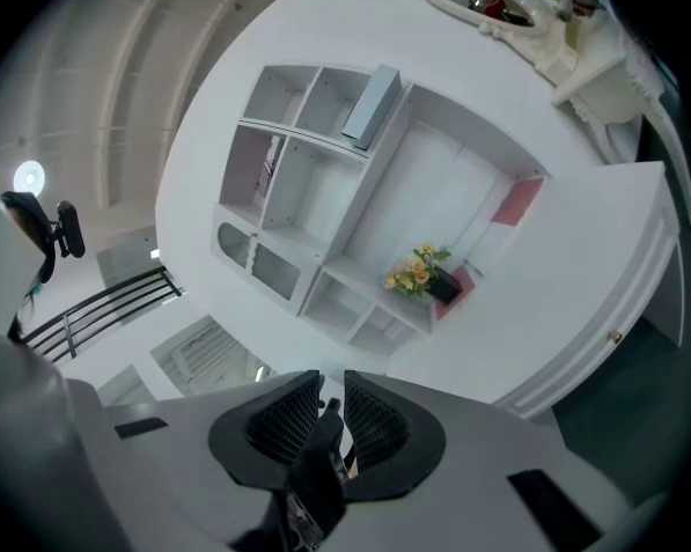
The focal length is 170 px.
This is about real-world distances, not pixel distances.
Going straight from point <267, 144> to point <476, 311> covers 123.8 centimeters.
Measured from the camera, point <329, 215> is 87.8 centimeters away.
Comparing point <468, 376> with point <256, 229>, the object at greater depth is point <256, 229>.
